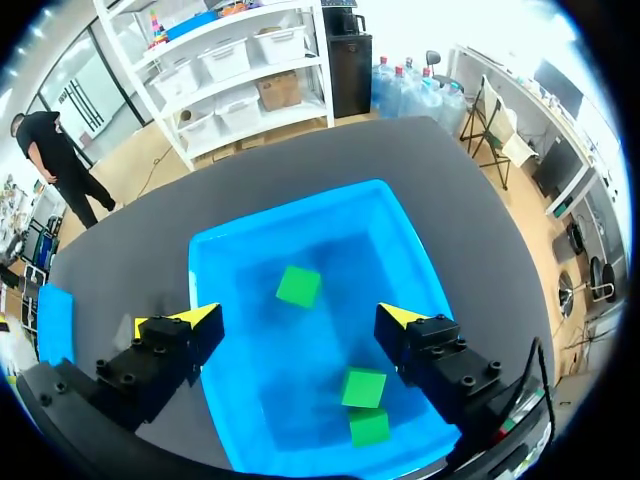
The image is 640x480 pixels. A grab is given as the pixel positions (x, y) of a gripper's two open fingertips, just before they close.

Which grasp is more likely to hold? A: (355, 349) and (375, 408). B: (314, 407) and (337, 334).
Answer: A

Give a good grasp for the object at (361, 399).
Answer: [[330, 378], [389, 385]]

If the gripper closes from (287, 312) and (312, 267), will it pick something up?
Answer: Yes

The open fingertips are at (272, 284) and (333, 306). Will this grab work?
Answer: Yes

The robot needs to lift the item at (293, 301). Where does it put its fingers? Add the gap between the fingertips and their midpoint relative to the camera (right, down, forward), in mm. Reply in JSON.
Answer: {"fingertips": [[277, 283], [331, 299]], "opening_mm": 52, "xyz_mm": [-4, 52, 187]}

